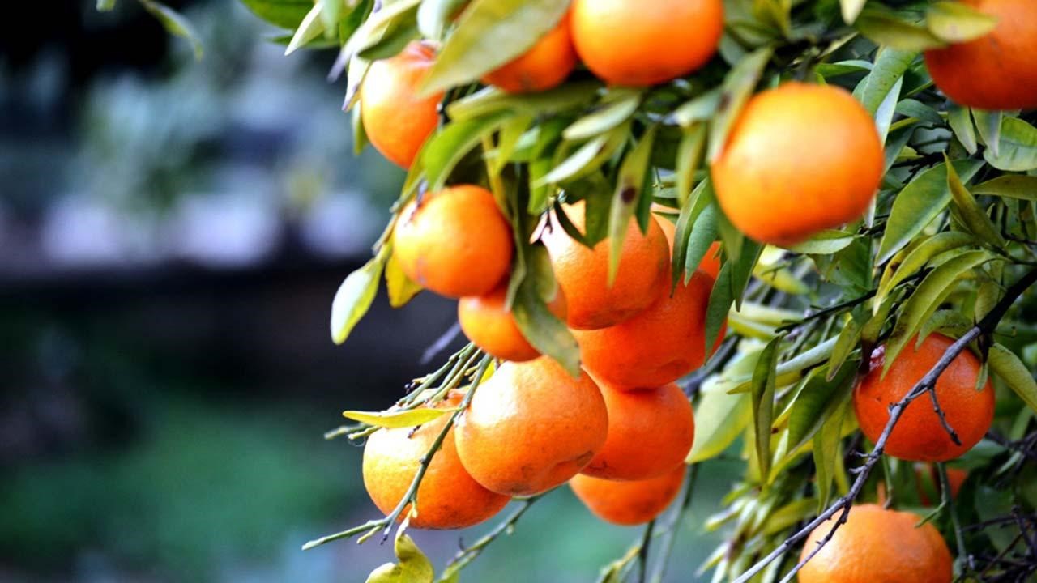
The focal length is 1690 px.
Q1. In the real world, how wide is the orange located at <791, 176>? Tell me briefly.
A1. The orange located at <791, 176>: about 6.2 cm.

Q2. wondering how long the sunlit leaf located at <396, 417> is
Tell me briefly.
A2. It's about 5.1 cm long.

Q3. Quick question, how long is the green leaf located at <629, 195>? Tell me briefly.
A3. That's around 6.1 cm.

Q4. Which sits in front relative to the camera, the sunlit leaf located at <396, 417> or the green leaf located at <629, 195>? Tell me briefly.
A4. The green leaf is in front.

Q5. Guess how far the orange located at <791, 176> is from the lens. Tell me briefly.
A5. It's about 59.6 cm away.

